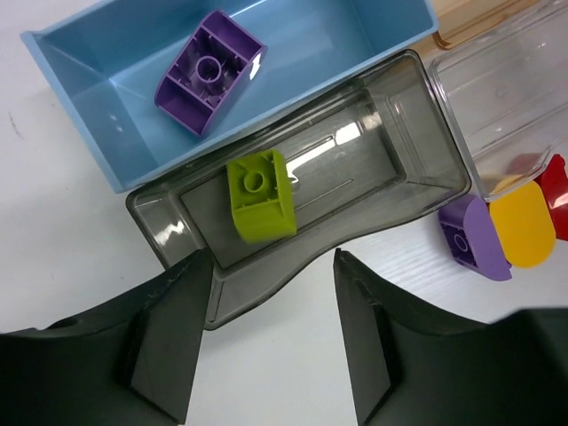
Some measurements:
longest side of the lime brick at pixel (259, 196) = 5.7 centimetres.
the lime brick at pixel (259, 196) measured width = 3.7 centimetres.
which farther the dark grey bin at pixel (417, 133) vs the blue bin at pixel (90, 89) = The dark grey bin.
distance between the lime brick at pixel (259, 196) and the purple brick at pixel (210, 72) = 7.5 centimetres.
